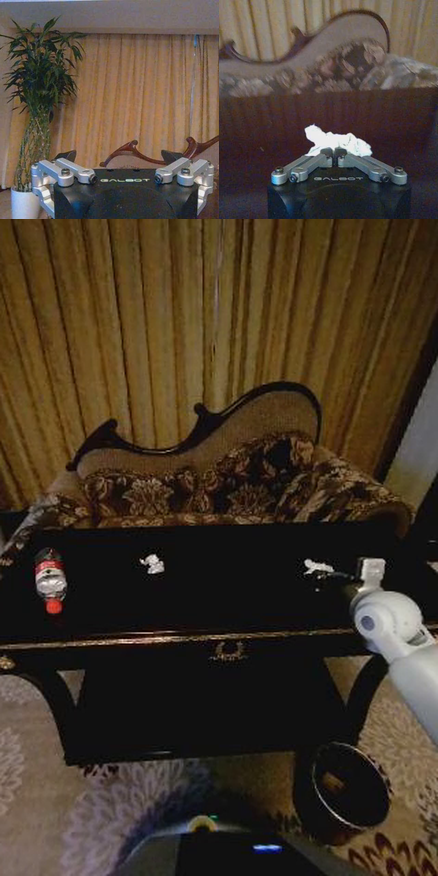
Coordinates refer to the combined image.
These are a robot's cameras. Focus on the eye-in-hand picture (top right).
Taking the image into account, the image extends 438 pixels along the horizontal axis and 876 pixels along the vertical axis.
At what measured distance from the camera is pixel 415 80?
80.9 cm

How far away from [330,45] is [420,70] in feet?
2.386

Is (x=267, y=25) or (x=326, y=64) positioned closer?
(x=326, y=64)

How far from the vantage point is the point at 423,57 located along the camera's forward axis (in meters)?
2.175

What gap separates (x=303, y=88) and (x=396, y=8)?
144.4 centimetres

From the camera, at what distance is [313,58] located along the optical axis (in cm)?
147.7

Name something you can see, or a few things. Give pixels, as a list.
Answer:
- paper scrap [337,142]

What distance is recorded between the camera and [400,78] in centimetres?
85.3

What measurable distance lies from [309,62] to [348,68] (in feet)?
1.163

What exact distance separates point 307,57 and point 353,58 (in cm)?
41.8

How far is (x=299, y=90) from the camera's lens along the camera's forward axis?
1.351 meters

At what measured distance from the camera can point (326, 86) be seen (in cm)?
133.2

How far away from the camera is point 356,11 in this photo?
4.728ft

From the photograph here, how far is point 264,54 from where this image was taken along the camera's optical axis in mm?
2030

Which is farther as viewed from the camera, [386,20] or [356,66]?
[386,20]

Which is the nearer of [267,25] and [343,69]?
[343,69]

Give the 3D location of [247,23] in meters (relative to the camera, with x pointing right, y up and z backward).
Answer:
(-0.861, 0.921, -1.866)

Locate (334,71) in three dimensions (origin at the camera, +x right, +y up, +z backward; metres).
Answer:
(0.045, 0.282, -1.339)
